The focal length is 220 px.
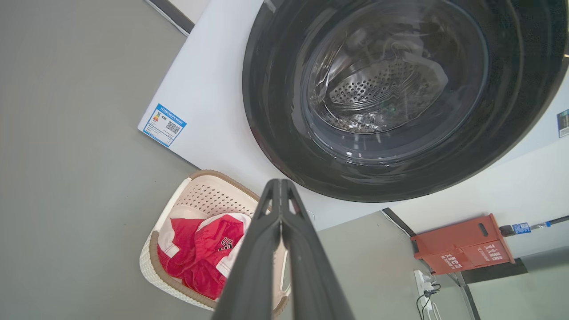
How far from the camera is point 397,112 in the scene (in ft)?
1.447

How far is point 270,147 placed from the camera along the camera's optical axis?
462mm

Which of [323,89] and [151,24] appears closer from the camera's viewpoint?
[323,89]

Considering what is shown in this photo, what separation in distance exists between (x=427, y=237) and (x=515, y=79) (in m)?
1.245

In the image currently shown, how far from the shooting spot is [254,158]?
1.758ft

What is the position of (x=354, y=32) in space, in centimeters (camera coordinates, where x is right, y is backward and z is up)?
(11.3, -34.1, 19.2)

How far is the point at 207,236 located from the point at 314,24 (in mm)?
435

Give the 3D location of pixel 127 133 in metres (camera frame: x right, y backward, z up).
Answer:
(-0.381, -0.528, 0.050)

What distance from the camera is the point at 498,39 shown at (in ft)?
0.937

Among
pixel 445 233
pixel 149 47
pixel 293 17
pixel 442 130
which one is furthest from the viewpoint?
pixel 445 233

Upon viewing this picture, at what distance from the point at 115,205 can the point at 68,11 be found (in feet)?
1.881

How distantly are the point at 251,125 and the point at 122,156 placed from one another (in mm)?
319

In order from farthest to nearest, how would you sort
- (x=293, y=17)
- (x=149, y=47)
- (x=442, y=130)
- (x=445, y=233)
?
(x=445, y=233)
(x=149, y=47)
(x=442, y=130)
(x=293, y=17)

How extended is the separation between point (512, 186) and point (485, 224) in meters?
0.245

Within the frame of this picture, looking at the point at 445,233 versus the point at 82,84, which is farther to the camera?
the point at 445,233

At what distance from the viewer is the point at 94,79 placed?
53.1 centimetres

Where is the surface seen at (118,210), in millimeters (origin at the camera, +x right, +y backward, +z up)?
(-337, -439, -117)

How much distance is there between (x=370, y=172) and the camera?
1.583 feet

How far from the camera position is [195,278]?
435 millimetres

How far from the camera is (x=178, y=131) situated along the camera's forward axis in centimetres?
51.6

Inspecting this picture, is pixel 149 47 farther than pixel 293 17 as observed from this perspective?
Yes

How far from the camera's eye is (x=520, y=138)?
35.1 cm

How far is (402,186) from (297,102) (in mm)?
296
